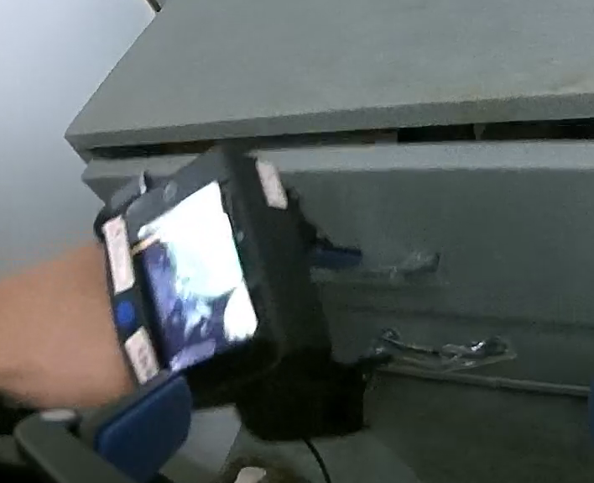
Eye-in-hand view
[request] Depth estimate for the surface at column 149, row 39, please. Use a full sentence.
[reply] The scene depth at the surface at column 149, row 39 is 48.5 cm.
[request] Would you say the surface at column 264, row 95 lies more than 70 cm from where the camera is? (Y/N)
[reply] N.
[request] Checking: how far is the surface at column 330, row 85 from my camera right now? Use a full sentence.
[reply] The range from the camera to the surface at column 330, row 85 is 32.5 cm.
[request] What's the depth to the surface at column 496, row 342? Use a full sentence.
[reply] The z-distance from the camera to the surface at column 496, row 342 is 45.5 cm.
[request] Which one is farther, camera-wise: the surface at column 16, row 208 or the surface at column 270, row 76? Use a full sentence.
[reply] Looking at the surface at column 16, row 208 and the surface at column 270, row 76, the one further back is the surface at column 16, row 208.
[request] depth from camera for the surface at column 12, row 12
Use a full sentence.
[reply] The estimated depth of the surface at column 12, row 12 from the camera is 51.9 cm.
